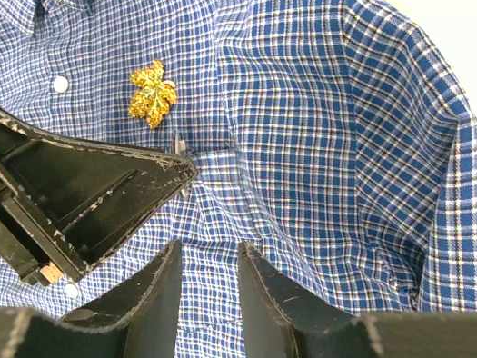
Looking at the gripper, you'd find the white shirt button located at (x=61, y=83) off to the left in this shot.
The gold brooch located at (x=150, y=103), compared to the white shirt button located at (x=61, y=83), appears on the right side in the image.
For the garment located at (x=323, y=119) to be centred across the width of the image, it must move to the left.
